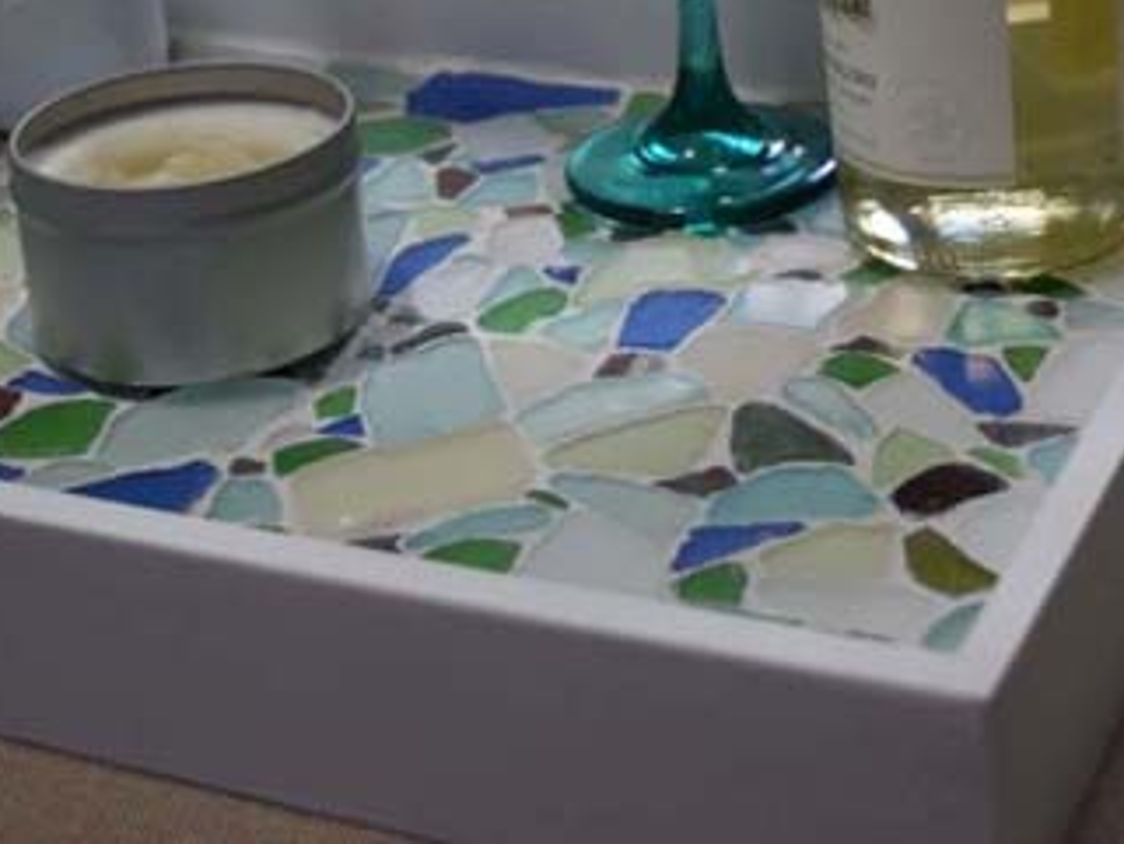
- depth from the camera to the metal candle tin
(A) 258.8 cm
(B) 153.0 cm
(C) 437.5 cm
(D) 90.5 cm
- D
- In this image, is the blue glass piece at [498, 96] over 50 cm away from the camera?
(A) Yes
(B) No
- A
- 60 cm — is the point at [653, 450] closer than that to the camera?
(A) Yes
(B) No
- B
